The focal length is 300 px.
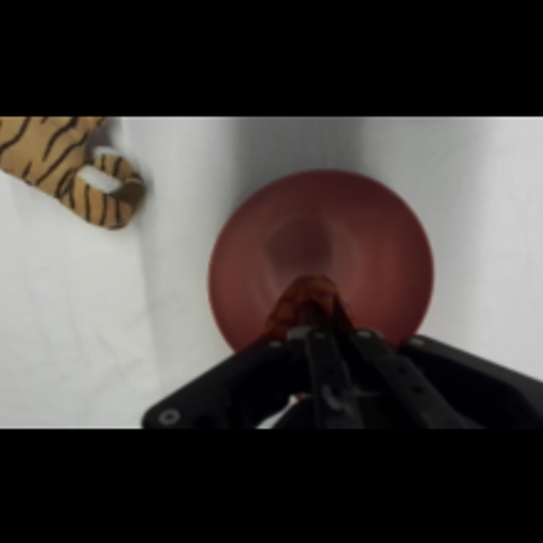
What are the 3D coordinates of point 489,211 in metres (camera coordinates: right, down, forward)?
(0.203, -0.056, 0.279)

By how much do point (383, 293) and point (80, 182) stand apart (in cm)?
26.3

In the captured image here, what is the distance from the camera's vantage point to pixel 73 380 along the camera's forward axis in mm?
317

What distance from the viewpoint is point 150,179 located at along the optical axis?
27.5 cm

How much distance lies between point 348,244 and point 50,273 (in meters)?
0.289

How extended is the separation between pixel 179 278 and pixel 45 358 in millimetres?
168

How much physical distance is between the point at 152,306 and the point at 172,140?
0.158 meters

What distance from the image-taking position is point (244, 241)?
255 mm

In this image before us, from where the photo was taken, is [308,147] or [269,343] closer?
[269,343]

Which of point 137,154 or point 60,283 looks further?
point 60,283

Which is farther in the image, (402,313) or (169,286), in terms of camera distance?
(169,286)

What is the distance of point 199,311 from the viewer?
0.300 meters

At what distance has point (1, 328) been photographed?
0.305 metres

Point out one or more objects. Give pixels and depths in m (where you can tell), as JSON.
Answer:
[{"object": "bowl", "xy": [368, 244], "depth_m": 0.274}, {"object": "tiger-striped toy", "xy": [73, 169], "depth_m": 0.223}, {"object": "ball", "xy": [306, 301]}]

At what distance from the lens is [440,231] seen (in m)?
0.283

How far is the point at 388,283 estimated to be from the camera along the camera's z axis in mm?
269

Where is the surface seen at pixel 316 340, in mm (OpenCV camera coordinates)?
(16, 25, 106)

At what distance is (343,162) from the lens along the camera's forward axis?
27.1 cm
